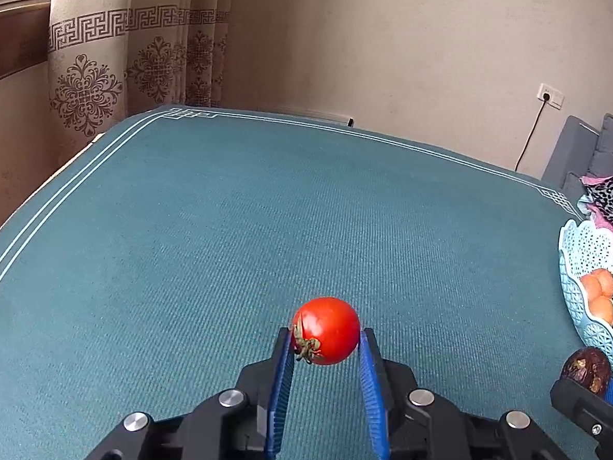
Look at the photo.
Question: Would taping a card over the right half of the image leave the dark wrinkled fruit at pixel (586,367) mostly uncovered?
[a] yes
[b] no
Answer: [b]

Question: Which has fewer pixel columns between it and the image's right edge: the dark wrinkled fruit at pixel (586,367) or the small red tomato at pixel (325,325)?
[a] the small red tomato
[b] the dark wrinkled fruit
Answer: [b]

